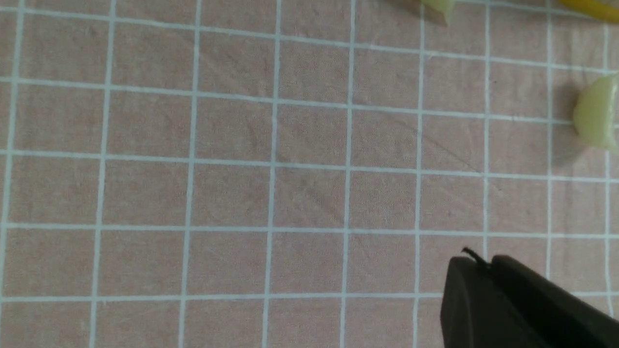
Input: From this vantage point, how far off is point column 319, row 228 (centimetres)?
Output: ~28.0cm
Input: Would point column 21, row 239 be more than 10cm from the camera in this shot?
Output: yes
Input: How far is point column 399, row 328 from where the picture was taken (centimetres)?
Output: ~28.4cm
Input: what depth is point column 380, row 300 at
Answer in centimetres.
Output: ~28.3cm
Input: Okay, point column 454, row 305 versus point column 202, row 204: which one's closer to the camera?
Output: point column 454, row 305
